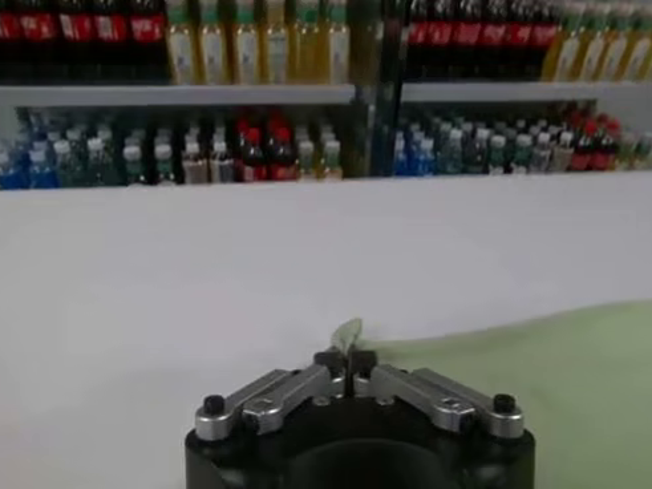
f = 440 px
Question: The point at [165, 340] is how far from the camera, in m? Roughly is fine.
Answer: 0.24 meters

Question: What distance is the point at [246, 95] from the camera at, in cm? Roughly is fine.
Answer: 102 centimeters

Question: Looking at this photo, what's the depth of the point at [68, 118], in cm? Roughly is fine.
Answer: 117 centimeters

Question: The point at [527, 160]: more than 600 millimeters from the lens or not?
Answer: Yes

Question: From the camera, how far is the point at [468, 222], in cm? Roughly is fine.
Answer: 38 centimeters

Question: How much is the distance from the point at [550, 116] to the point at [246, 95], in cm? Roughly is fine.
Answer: 98 centimeters

